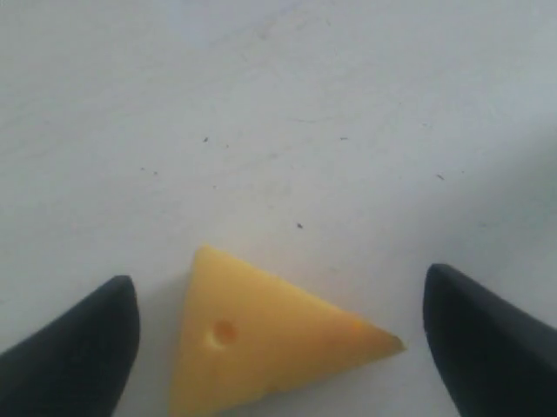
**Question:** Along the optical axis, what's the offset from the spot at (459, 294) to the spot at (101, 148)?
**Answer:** Subtracting the depth of the spot at (459, 294) from that of the spot at (101, 148) gives 0.068 meters.

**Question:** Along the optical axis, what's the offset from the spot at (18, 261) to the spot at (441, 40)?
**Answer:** Subtracting the depth of the spot at (18, 261) from that of the spot at (441, 40) gives 0.038 meters.

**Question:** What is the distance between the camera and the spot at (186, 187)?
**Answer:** The depth at the spot at (186, 187) is 0.161 meters.

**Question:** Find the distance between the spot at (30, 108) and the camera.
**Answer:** The spot at (30, 108) sits 0.168 meters from the camera.

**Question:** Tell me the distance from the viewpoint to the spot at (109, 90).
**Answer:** The camera sees the spot at (109, 90) at a depth of 0.172 meters.

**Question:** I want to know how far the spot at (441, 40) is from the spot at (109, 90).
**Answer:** The spot at (441, 40) and the spot at (109, 90) are 0.142 meters apart.

